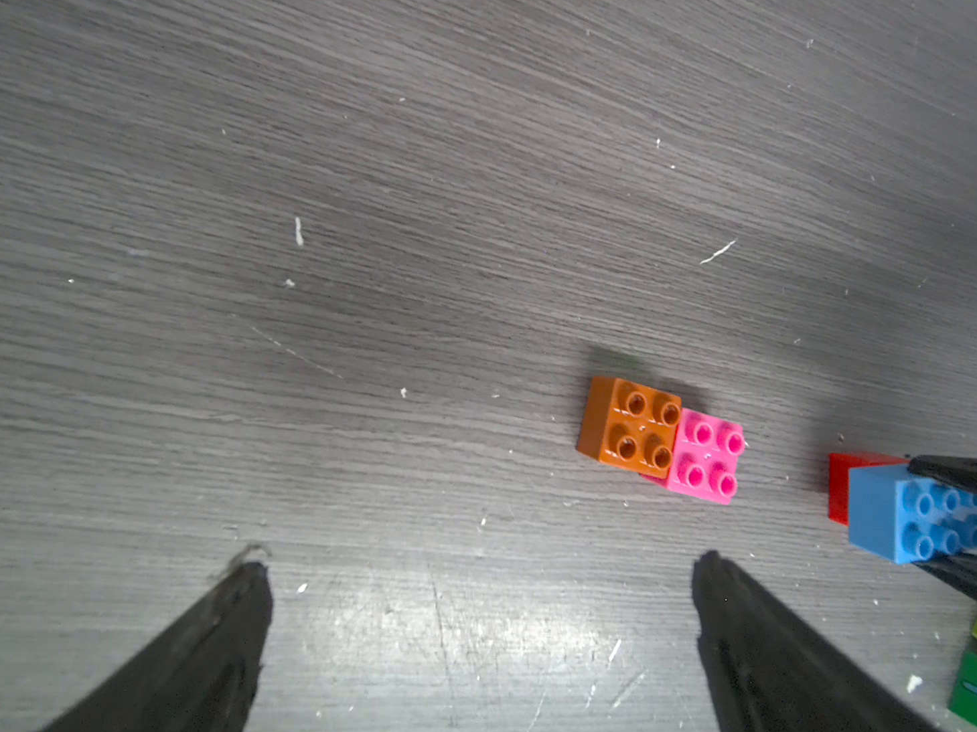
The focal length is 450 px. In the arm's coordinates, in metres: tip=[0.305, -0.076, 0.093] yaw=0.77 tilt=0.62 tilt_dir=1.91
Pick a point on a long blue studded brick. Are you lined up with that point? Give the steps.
Long blue studded brick: pixel (914, 518)
Where the gripper would land if it went straight down: (419, 494)
Gap right in the image ≈ 0.192 m
Gap up in the image ≈ -0.012 m
Image right, in the arm's axes = (cos(yaw), sin(yaw)) = (cos(0.77), sin(0.77)) = (0.718, 0.696)
Image up, in the arm's axes = (-sin(yaw), cos(yaw)) = (-0.696, 0.718)
Move = gap right × image right + gap up × image up = 0.192 × (0.718, 0.696) + (-0.012) × (-0.696, 0.718) = (0.146, 0.125) m
Target = tip + move = (0.305, -0.076) + (0.146, 0.125) = (0.451, 0.049) m
Length of the move = √(0.146² + 0.125²) = 0.192 m
Lined up (within 0.02 m)? 0.192 ≥ 0.02, so no
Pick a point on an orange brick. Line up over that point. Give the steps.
Orange brick: pixel (633, 414)
Where the gripper would land if it went straight down: (419, 494)
Gap right in the image ≈ 0.076 m
Gap up in the image ≈ 0.028 m
Image right, in the arm's axes = (cos(yaw), sin(yaw)) = (cos(0.77), sin(0.77)) = (0.718, 0.696)
Image up, in the arm's axes = (-sin(yaw), cos(yaw)) = (-0.696, 0.718)
Move = gap right × image right + gap up × image up = 0.076 × (0.718, 0.696) + 0.028 × (-0.696, 0.718) = (0.035, 0.073) m
Target = tip + move = (0.305, -0.076) + (0.035, 0.073) = (0.340, -0.003) m
Length of the move = √(0.035² + 0.073²) = 0.081 m
Lined up before the move (within 0.02 m)? 0.081 ≥ 0.02, so no
